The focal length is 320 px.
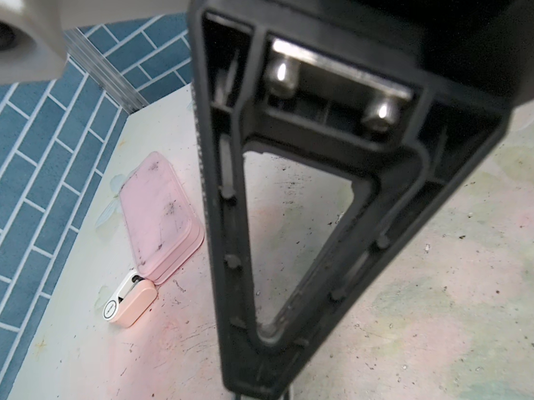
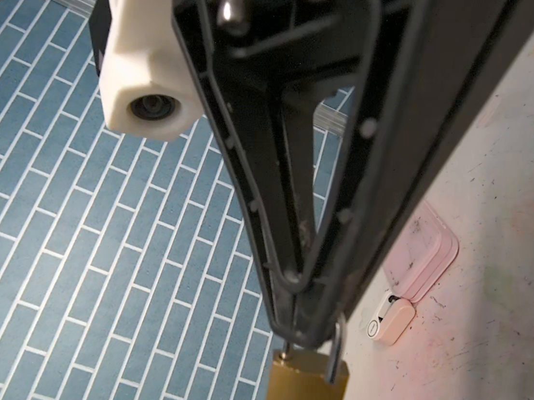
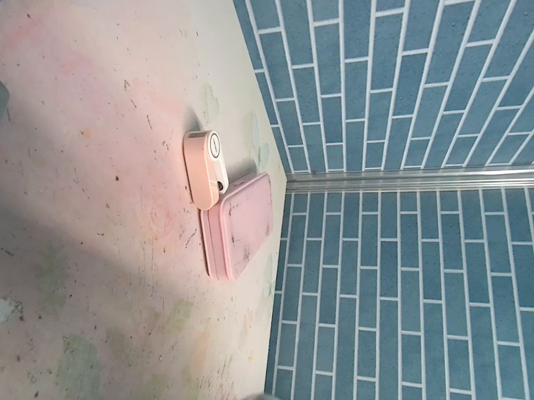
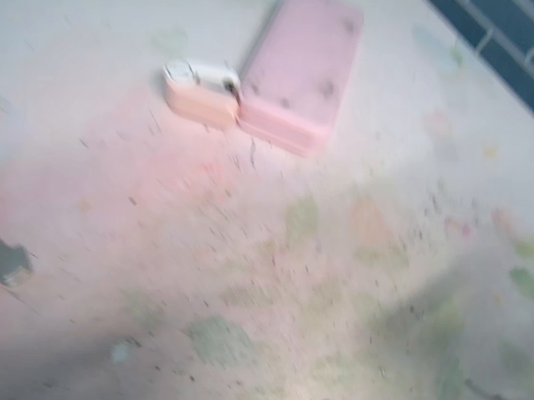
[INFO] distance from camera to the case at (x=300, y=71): 33 cm
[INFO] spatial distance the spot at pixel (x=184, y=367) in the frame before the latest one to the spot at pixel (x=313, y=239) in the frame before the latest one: 51 cm
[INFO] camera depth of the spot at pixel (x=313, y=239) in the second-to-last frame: 77 cm
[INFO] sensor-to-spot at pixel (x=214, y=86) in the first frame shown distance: 7 cm
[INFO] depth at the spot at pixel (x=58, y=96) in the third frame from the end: 69 cm
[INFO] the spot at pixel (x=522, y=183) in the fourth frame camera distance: 37 cm
